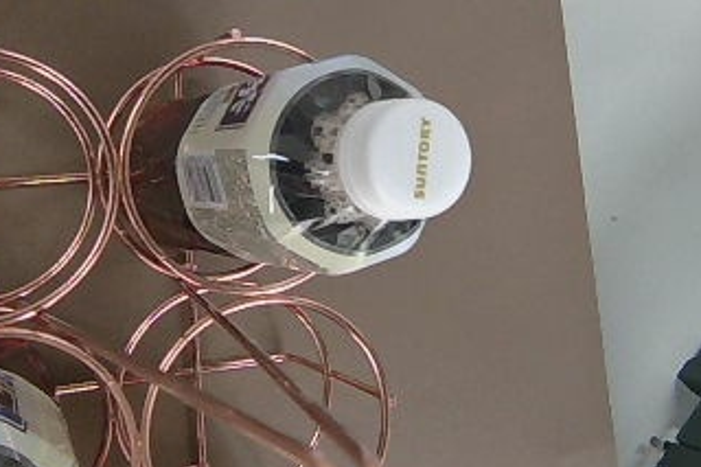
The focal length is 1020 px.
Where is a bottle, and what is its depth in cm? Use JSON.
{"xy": [316, 165], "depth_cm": 26.7}
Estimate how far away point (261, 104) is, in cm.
28.1
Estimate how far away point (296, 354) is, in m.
0.461
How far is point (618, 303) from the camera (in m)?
0.636
